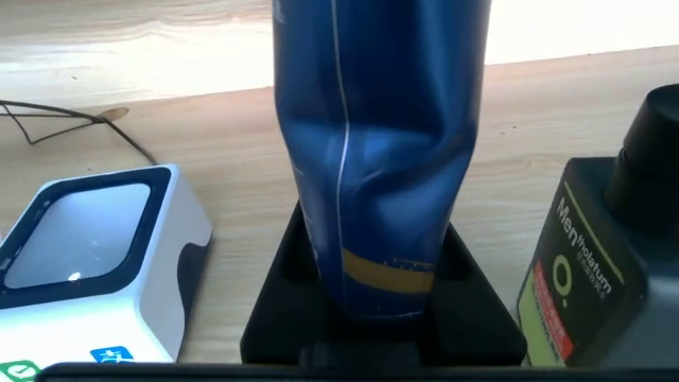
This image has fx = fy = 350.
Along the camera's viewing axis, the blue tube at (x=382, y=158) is 5 centimeters out.
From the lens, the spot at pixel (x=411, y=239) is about 6 centimeters away.
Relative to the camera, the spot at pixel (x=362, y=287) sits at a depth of 7 centimeters.
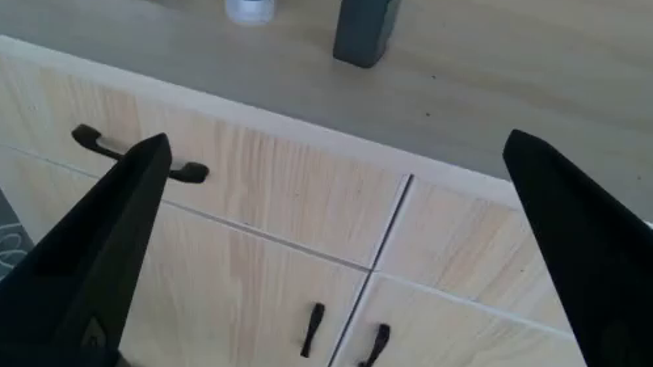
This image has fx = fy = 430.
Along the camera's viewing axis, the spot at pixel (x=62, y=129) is 39 centimeters out.
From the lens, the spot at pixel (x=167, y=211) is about 44 centimeters away.
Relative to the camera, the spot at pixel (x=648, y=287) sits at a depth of 8 centimeters.
